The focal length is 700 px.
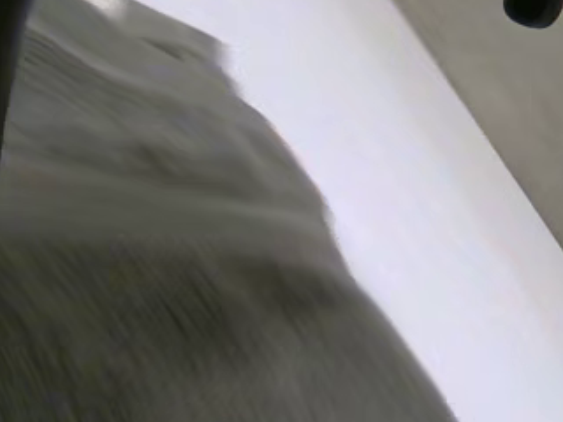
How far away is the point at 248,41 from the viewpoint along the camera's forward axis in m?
0.426

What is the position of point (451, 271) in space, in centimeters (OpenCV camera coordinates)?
(10.7, 3.8, 43.0)

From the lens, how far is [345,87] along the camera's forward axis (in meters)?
0.493

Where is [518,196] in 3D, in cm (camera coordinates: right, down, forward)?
(22.2, -1.4, 63.8)

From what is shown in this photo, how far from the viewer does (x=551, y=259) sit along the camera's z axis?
1.950 feet

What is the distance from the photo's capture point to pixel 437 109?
62.4 cm

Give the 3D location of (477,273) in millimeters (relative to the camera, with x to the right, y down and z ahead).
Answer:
(132, 42, 458)

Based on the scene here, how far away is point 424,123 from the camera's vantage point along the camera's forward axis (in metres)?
0.571

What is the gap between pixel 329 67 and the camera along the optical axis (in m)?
0.496

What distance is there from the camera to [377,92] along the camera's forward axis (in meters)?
0.534

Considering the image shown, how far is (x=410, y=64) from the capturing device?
660mm

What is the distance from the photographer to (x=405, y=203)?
1.454 feet
